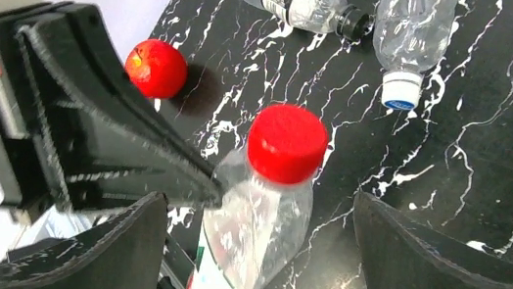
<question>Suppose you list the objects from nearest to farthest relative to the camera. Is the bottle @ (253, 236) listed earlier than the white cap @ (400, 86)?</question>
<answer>yes</answer>
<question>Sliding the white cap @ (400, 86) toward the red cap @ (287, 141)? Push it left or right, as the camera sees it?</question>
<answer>left</answer>
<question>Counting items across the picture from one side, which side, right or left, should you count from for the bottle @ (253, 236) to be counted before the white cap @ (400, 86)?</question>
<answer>left</answer>
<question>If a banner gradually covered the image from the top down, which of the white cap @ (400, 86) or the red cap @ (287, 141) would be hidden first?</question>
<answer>the white cap</answer>
